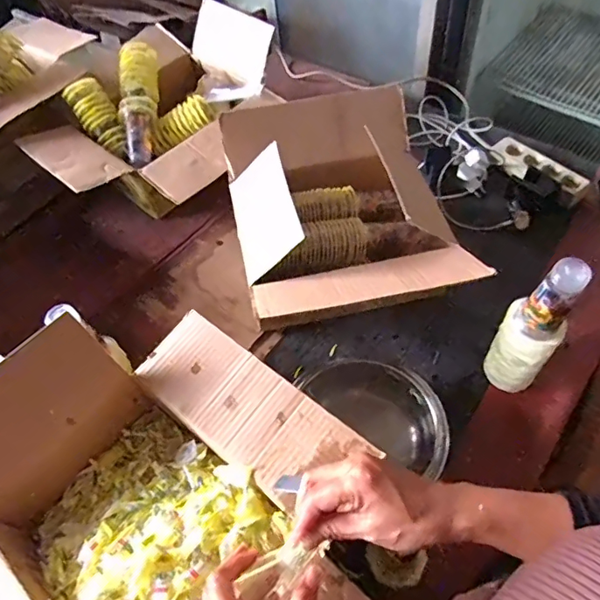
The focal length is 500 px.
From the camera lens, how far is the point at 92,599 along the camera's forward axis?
551 millimetres

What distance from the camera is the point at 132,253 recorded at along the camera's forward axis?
987 mm

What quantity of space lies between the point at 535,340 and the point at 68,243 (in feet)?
2.77

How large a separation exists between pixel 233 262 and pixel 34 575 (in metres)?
0.57

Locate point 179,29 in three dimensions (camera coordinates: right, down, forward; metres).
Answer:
(-0.298, -0.671, 1.252)

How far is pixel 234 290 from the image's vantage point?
2.980 feet

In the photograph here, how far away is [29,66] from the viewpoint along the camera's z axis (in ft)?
3.48

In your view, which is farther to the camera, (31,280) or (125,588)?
(31,280)

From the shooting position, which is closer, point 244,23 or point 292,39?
point 244,23

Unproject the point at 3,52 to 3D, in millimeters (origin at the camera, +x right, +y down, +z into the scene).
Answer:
(-589, -492, 1005)

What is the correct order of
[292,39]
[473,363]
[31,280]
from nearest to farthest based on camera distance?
1. [473,363]
2. [31,280]
3. [292,39]

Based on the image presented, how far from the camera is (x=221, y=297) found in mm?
908

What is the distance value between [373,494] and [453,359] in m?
0.50

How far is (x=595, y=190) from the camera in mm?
994

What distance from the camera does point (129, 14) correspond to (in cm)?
126.4

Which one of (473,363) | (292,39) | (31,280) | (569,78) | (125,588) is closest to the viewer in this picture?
(125,588)

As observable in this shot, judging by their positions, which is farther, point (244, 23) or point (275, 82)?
point (275, 82)

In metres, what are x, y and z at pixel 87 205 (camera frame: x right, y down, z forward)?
(-0.437, -0.195, 1.035)

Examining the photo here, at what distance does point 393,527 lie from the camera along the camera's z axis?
1.250 feet

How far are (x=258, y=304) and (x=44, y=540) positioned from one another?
39.9 centimetres

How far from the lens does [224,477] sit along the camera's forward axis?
0.62 m

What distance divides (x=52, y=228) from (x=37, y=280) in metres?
0.12

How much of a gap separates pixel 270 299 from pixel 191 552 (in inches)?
12.74
